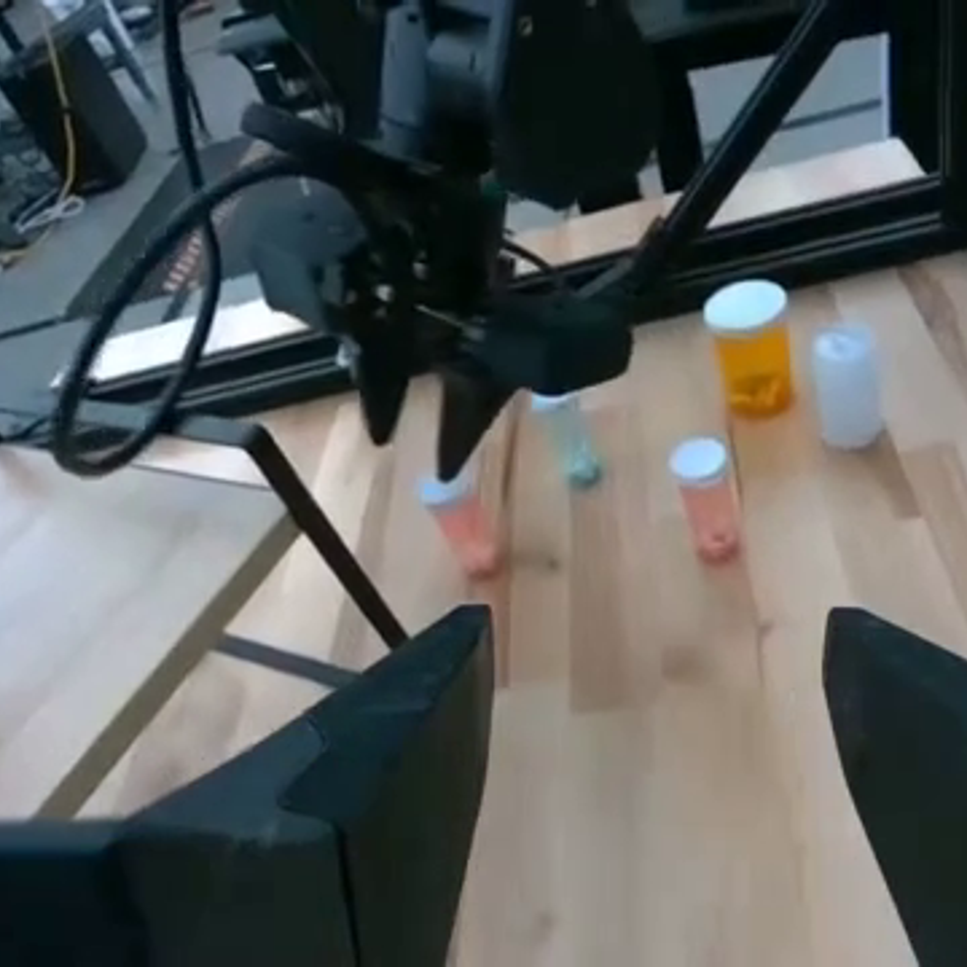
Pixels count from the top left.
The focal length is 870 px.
**If you slide a sheet of paper down over the printed photo from its top edge, which of the pink vial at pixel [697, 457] or the bottle at pixel [745, 307] gets hidden first?
A. the bottle B. the pink vial**
A.

**If this photo were turned upside down, which would then appear lower in it: the pink vial or the bottle at pixel [745, 307]?
A. the bottle B. the pink vial**
A.

